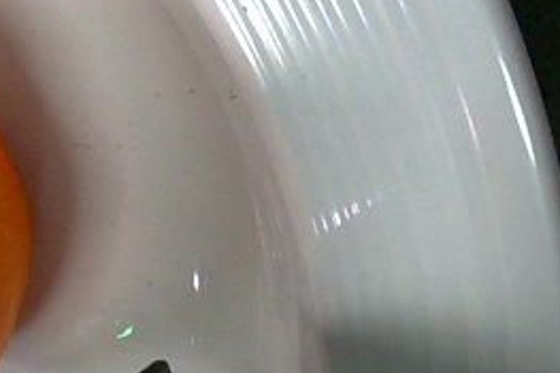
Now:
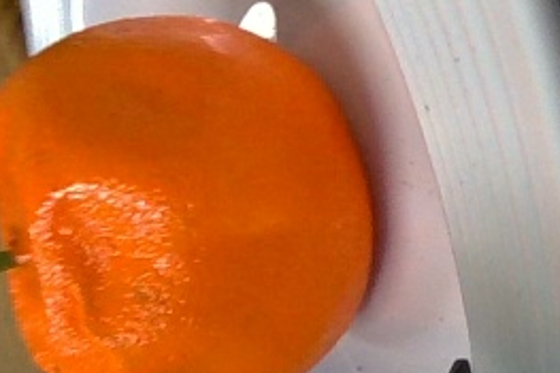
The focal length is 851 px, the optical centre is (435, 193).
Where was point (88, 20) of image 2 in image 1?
out of view
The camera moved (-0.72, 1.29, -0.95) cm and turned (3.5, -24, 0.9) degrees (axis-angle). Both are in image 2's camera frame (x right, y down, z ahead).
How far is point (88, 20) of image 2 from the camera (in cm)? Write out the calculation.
In image 1: out of view, so can't triangulate
Estimated depth ≈ 19.6 cm
